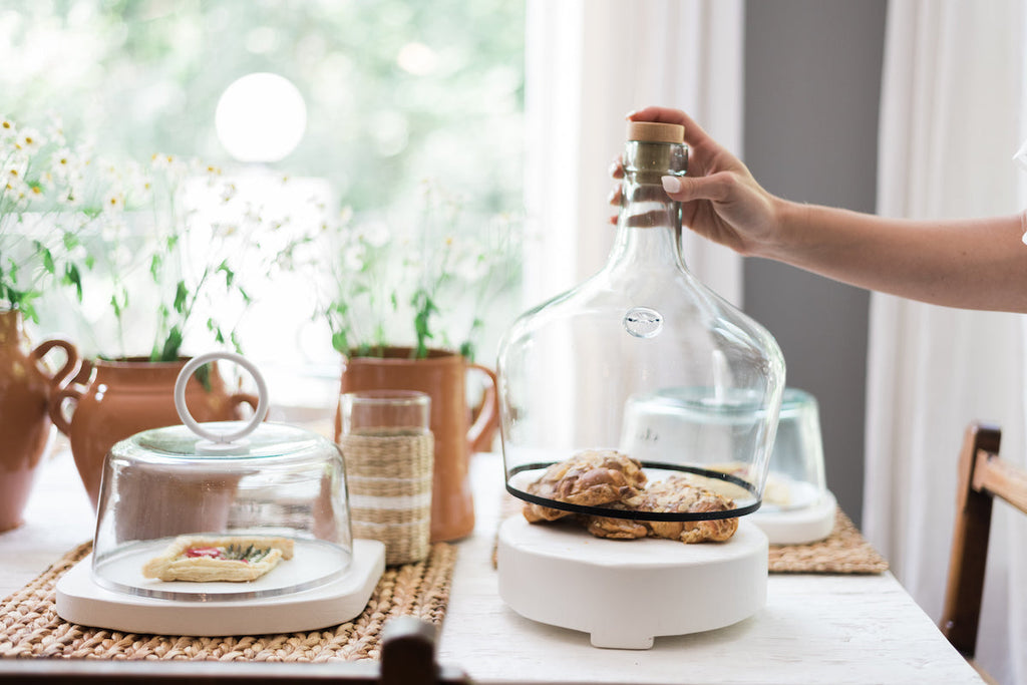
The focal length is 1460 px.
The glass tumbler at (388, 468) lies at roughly 1.37 m from the camera.
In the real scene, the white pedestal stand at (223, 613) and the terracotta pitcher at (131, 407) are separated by 0.30 m, point to point.
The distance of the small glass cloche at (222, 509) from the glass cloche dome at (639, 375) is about 0.39 m.
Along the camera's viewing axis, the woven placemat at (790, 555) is 1.44 m out.
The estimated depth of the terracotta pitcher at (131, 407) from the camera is 1.41 m.
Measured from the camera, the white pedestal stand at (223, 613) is 1.19 m away.
